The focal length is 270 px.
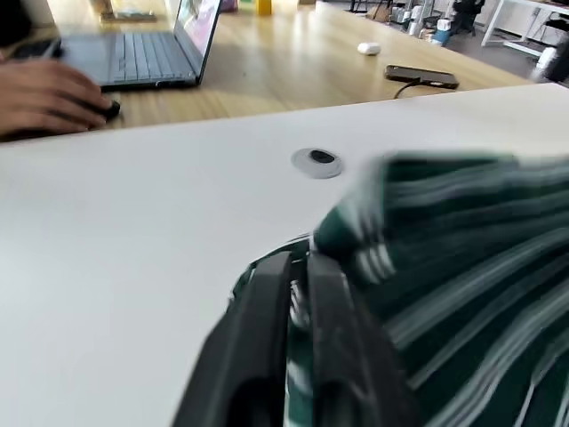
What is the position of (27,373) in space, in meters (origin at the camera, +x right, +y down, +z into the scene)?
(-0.140, 0.075, 0.140)

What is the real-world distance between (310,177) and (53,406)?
0.805 feet

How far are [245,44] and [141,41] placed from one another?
19.8 cm

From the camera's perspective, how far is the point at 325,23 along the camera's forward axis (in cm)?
76.4

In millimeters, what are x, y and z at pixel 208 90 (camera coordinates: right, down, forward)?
(-121, -210, 399)

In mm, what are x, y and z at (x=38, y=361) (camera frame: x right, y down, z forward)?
(-137, 71, 145)

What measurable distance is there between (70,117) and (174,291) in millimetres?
258

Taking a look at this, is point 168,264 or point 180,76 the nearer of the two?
point 168,264

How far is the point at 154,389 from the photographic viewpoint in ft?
0.466

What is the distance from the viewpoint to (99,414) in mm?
132

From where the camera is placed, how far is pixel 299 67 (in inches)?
19.76

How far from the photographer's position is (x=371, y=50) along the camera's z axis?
23.37 inches

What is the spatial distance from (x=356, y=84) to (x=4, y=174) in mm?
481

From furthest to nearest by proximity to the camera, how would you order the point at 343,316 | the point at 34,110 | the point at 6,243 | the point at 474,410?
1. the point at 34,110
2. the point at 6,243
3. the point at 474,410
4. the point at 343,316

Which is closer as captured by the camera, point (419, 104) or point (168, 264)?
point (168, 264)

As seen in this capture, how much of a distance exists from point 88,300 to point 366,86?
0.492 m

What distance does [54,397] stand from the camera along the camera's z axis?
0.442 ft

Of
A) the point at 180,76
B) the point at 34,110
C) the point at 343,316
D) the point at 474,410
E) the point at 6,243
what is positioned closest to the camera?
the point at 343,316

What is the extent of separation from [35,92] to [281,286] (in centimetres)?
37.0

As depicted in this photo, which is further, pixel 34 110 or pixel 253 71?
pixel 253 71

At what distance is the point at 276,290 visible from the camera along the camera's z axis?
2.79 inches

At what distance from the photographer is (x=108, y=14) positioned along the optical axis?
65.8cm

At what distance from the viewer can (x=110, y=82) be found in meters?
0.380
